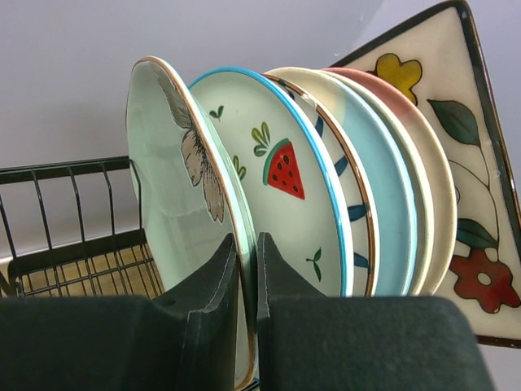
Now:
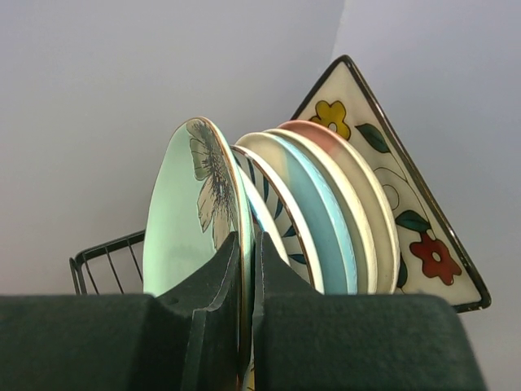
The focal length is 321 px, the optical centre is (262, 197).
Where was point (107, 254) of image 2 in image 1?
[31, 182]
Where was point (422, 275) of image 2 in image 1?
[450, 292]
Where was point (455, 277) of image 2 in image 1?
[504, 307]
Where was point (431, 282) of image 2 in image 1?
[463, 302]
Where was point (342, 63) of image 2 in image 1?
[452, 10]
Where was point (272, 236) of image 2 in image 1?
[345, 226]
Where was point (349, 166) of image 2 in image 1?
[426, 149]
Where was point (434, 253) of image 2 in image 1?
[482, 275]
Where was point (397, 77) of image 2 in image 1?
hidden
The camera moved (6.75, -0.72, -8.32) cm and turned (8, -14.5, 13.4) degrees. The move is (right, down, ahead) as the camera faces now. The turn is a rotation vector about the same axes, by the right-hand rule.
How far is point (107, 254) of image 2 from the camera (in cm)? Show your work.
In image 1: (31, 182)
Lens distortion: small
Without the rotation = (31, 182) rotated by (-8, 14.5, -13.4) degrees = (142, 265)
Disparity in x = 142 - 107 = 35 px
Pixels from centre = 142 - 262 = -120 px
Depth = (focal length × move right - pixels from centre × move ahead) / disparity = (321 × 6.75 - (-120) × (-8.32)) / 35 = (2166.75 - 998.4) / 35 = 1168.35 / 35 = 33.4 cm
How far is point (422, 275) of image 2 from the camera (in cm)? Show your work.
In image 1: (450, 292)
Lens distortion: small
Without the rotation = (450, 292) rotated by (-8, 14.5, -13.4) degrees = (626, 300)
Disparity in x = 626 - 422 = 204 px
Pixels from centre = 626 - 262 = 364 px
Depth = (focal length × move right - pixels from centre × move ahead) / disparity = (321 × 6.75 - 364 × (-8.32)) / 204 = (2166.75 - (-3028.48)) / 204 = 5195.23 / 204 = 25.5 cm
